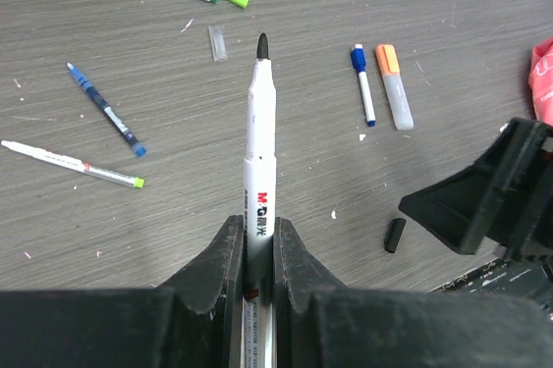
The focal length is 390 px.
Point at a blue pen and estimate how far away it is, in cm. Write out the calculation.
Position in the image: (76, 72)
Edge pixels: (68, 63), (143, 154)
Size in pixels = √((143 − 68)² + (154 − 63)²) = 118 px
Actual size ≈ 12.0 cm
Distance = focal length × actual size / size in pixels = 390 × 12.0 / 118 = 39.7 cm
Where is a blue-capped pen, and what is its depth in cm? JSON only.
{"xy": [357, 54], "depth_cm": 48.1}
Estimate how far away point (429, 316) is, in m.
0.034
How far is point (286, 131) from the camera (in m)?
0.433
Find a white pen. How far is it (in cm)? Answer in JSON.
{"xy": [258, 170], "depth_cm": 11.5}
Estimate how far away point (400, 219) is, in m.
0.432
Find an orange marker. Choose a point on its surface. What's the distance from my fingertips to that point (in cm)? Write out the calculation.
Where the fingertips would meet: at (254, 225), depth ≈ 14.9 cm
Orange marker: at (385, 52), depth ≈ 49.0 cm
Forward = object depth − fingertip depth = 49.0 − 14.9 = 34.1 cm
Right of the fingertips ≈ 16.2 cm
Down from the fingertips ≈ -18.2 cm
Straight-line distance = √(forward² + right² + down²) = √(34.1² + 16.2² + (-18.2)²) = 41.9 cm
